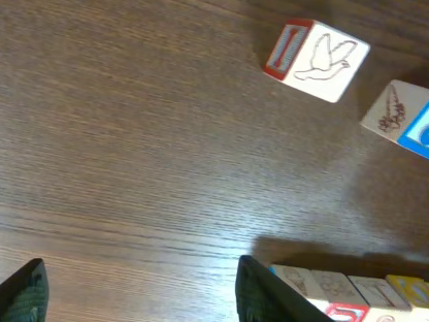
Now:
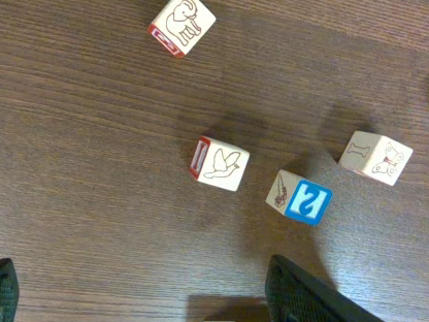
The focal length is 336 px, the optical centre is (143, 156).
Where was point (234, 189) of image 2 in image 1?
[334, 99]
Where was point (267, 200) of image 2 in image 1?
[363, 122]
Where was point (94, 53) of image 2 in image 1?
out of view
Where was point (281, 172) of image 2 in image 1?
[393, 84]
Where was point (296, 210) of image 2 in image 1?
[415, 137]
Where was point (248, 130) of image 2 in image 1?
[360, 15]
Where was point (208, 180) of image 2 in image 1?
[299, 82]
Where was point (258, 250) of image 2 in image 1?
[335, 187]
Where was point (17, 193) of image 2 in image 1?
[21, 86]
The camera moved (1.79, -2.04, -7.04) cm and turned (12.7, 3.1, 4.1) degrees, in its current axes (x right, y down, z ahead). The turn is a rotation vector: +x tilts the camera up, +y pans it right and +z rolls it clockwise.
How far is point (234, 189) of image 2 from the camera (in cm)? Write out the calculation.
In image 1: (334, 99)
Lens distortion: small
With the camera's turn undone = (334, 99) rotated by (-12.7, -3.1, -4.1) degrees = (306, 162)
Parallax in x = 306 - 234 = 72 px
Pixels from centre = 306 - 143 = 163 px
Depth = (focal length * move right - pixels from centre * move ahead) / parallax = (336 * 1.79 - 163 * (-7.04)) / 72 = (601.44 - (-1147.52)) / 72 = 1748.96 / 72 = 24.3 cm
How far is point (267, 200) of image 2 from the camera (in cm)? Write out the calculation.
In image 1: (363, 122)
Lens distortion: small
With the camera's turn undone = (363, 122) rotated by (-12.7, -3.1, -4.1) degrees = (337, 182)
Parallax in x = 337 - 267 = 70 px
Pixels from centre = 337 - 143 = 194 px
Depth = (focal length * move right - pixels from centre * move ahead) / parallax = (336 * 1.79 - 194 * (-7.04)) / 70 = (601.44 - (-1365.76)) / 70 = 1967.2 / 70 = 28.1 cm
